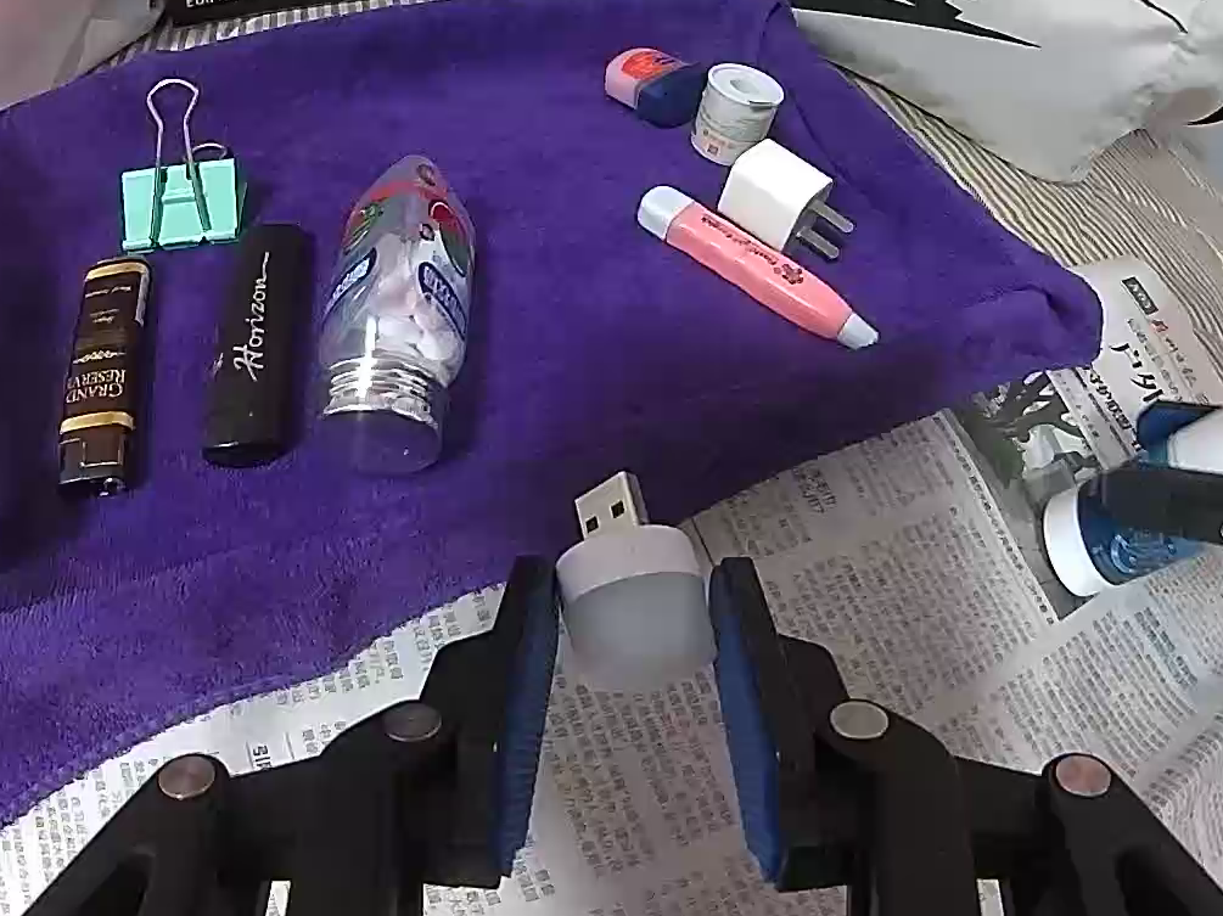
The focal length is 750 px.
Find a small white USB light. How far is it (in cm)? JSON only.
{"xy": [632, 599], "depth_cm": 11.1}
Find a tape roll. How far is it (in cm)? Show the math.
Pixel: (735, 106)
Endpoints: (700, 101), (769, 130)
Size in pixels = sqrt((769 - 700)^2 + (130 - 101)^2) = 75 px
Physical size ≈ 2.8 cm
Depth = focal length * physical size / size in pixels = 750 * 2.8 / 75 = 28.0 cm
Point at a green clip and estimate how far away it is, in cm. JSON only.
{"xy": [181, 203], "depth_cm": 20.4}
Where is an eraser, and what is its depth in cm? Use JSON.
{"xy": [650, 76], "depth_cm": 27.7}
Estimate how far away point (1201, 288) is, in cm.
33.2
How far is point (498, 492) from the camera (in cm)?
15.0
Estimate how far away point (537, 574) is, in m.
0.113
